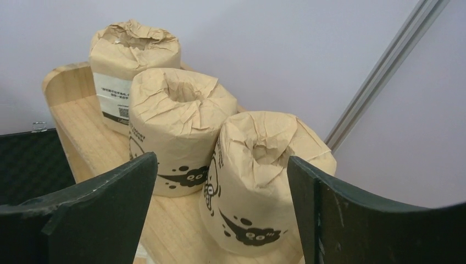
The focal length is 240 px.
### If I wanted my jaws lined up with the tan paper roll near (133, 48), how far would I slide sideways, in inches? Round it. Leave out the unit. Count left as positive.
5

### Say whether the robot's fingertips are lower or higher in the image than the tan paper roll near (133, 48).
lower

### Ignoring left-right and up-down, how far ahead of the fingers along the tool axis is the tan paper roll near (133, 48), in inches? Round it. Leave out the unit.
7

